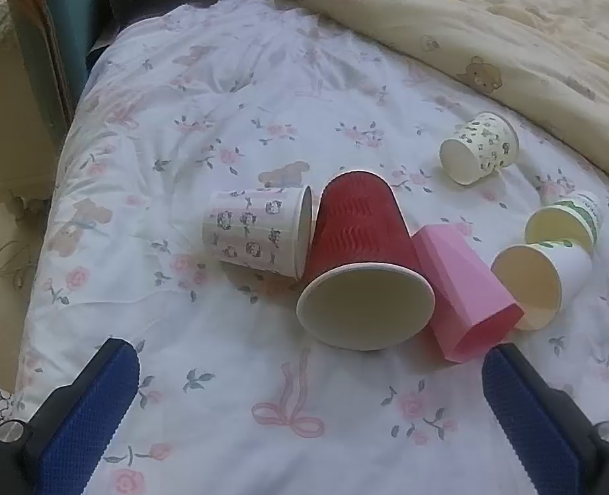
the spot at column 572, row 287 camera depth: 271 mm
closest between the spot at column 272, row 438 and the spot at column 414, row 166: the spot at column 272, row 438
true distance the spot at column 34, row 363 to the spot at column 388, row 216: 271 mm
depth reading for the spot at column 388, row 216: 277 mm
